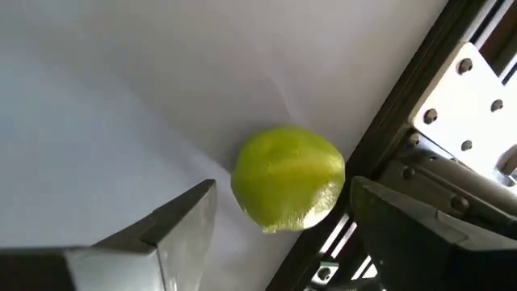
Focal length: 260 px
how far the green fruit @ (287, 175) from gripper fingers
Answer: 0.7 centimeters
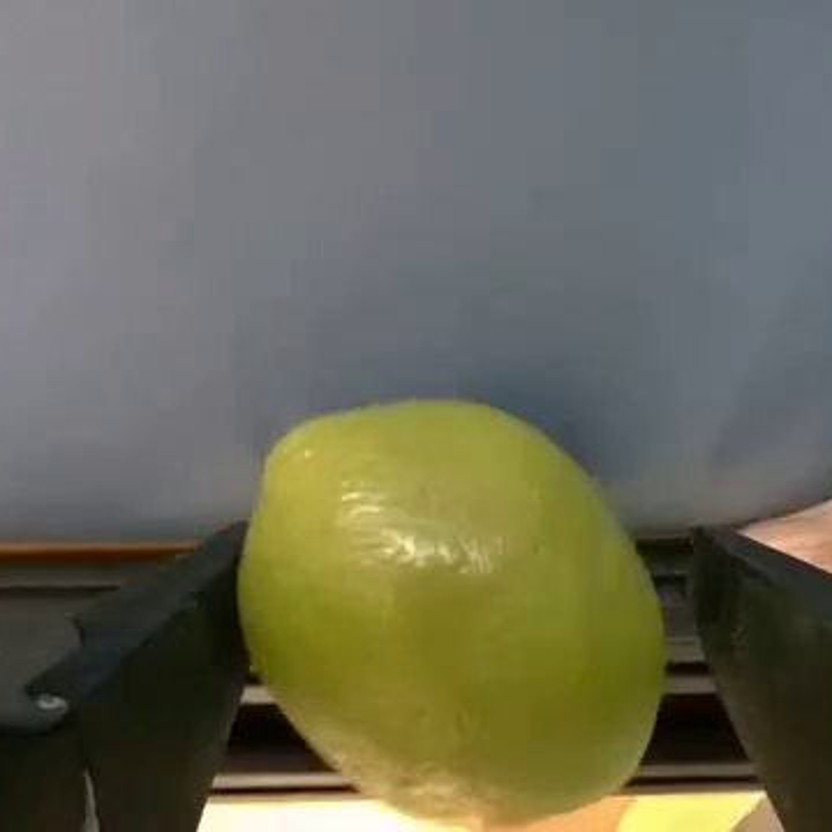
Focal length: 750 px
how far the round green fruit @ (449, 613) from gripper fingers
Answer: 2.7 centimeters
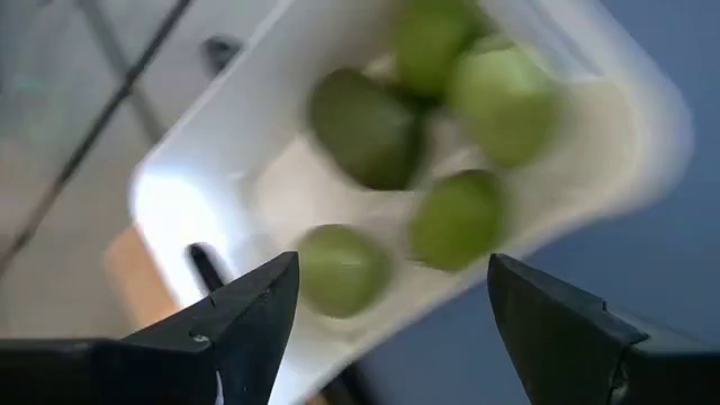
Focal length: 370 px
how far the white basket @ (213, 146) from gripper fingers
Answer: 14.1 centimeters
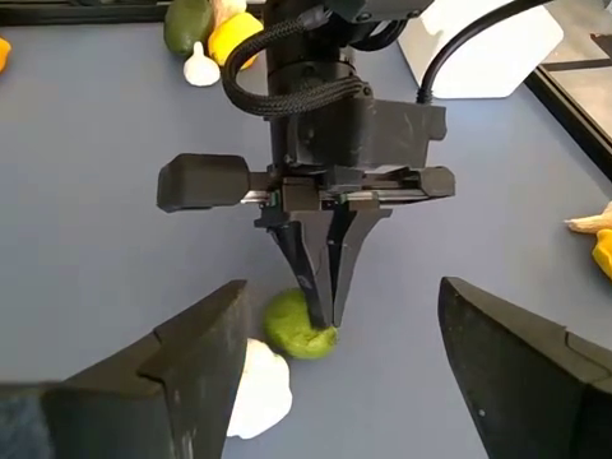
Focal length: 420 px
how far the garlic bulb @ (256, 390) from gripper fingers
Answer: 15.5 centimeters
